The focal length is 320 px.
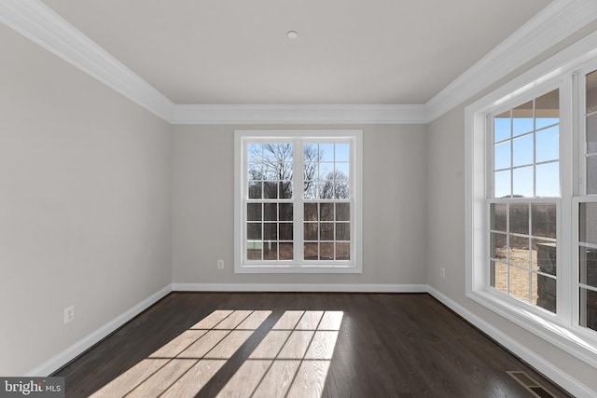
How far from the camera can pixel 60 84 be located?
2.40 metres

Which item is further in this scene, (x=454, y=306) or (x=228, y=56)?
(x=454, y=306)

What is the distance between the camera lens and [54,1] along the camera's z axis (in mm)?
2102

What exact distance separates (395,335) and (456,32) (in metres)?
2.69

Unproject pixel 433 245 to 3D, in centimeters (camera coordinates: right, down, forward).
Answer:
(181, 63, 425)

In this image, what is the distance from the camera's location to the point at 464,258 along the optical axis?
3463mm

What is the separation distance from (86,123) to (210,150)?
185 cm

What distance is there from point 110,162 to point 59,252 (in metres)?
1.00

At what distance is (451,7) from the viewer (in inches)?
85.9

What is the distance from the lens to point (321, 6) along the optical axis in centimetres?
216

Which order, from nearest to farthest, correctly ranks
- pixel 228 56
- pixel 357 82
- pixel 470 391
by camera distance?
pixel 470 391 → pixel 228 56 → pixel 357 82

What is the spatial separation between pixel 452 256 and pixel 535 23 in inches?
95.4

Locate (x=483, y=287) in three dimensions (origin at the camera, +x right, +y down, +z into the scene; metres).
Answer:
(1.92, 0.92, 3.28)

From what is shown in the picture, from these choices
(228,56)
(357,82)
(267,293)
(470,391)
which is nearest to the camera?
(470,391)

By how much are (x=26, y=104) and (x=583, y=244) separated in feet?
12.6

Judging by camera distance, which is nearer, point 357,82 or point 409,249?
point 357,82

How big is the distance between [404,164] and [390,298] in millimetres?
1847

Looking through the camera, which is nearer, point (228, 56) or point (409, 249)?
point (228, 56)

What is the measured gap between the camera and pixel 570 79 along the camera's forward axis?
2.23 m

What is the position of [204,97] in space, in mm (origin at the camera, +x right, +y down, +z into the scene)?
(-1196, -1297, 4031)

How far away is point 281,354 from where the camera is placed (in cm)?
262

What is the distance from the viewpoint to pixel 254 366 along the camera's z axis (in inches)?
95.7

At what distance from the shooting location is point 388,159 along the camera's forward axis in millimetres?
4457
